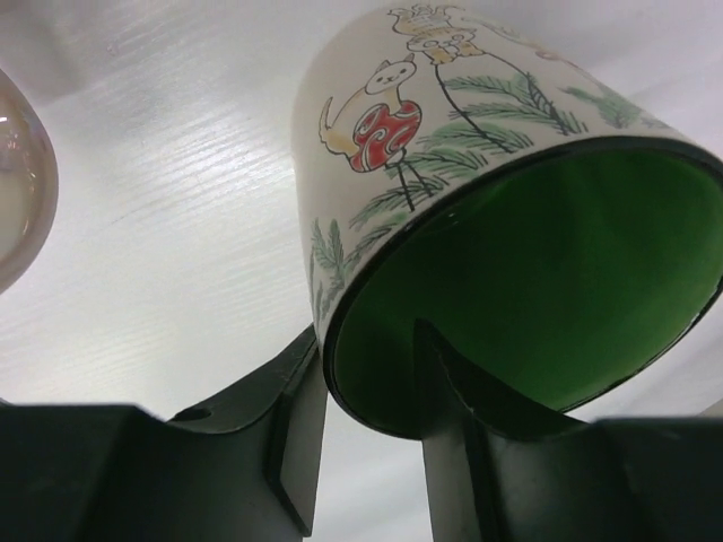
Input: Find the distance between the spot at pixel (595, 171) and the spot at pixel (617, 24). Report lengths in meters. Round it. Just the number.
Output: 0.09
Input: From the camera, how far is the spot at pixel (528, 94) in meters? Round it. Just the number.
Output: 0.09
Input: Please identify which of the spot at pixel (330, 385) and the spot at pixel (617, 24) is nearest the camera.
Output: spot at pixel (330, 385)
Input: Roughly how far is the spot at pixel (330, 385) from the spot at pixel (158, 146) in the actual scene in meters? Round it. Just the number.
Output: 0.12
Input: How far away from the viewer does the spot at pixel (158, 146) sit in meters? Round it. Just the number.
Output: 0.17
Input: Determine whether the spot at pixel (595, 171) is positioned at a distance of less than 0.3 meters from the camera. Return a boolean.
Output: True
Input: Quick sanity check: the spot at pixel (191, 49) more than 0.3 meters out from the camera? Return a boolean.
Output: False
